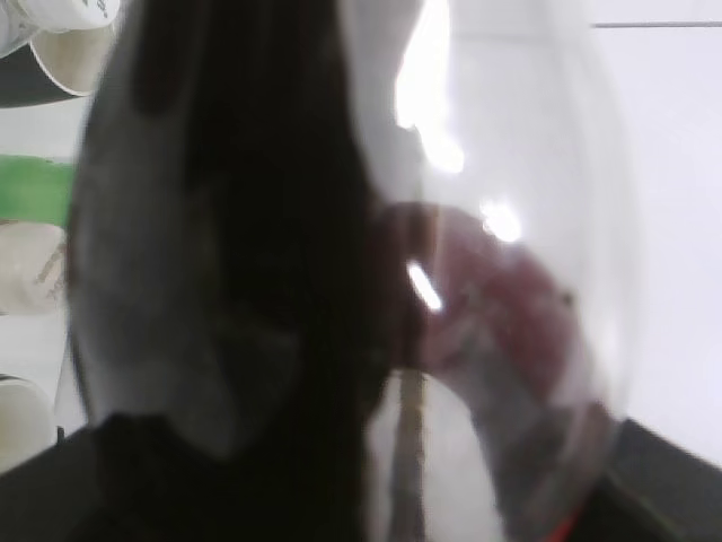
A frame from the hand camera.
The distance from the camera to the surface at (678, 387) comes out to 19.1 inches.
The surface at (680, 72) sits 20.1 inches from the camera.
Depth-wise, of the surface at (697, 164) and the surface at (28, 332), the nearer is the surface at (28, 332).
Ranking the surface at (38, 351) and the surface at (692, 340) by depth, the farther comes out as the surface at (692, 340).
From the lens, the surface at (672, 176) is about 20.0 inches away.
